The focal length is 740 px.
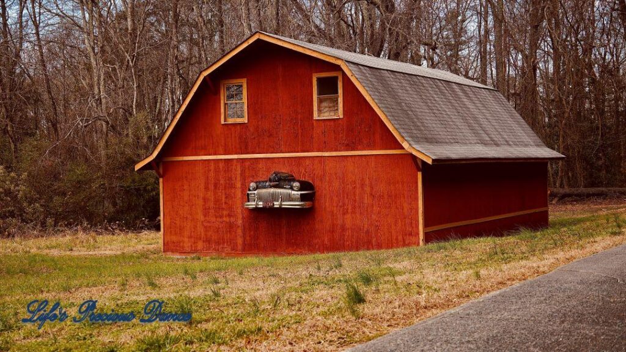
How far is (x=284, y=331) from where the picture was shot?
753cm

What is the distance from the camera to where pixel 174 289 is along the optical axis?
11586 millimetres

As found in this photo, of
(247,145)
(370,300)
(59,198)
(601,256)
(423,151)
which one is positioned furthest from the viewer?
(59,198)

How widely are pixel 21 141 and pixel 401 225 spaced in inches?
940

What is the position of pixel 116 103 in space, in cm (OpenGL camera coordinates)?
(-934, 344, -3512)

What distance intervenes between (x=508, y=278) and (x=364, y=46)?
86.6 ft

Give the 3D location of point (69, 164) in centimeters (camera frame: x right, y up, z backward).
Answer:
(-990, 49, -3012)

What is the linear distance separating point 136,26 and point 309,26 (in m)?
8.65

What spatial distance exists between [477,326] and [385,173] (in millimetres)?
11312

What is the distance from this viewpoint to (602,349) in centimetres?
642

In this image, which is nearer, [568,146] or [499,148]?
[499,148]

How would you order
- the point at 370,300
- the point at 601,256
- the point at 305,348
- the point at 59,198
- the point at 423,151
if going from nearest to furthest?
the point at 305,348 → the point at 370,300 → the point at 601,256 → the point at 423,151 → the point at 59,198

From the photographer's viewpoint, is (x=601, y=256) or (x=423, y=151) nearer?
(x=601, y=256)

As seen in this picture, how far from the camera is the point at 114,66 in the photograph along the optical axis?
3123 cm

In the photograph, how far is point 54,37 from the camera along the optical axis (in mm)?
37312

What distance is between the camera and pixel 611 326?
7074 mm

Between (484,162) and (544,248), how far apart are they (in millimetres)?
7656

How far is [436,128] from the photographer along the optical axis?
756 inches

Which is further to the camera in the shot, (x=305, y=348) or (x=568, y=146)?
(x=568, y=146)

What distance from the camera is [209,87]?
67.1ft

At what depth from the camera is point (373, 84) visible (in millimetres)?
18609

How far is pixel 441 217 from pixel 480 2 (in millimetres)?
22662

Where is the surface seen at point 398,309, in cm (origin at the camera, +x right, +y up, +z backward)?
(96, -149, -826)
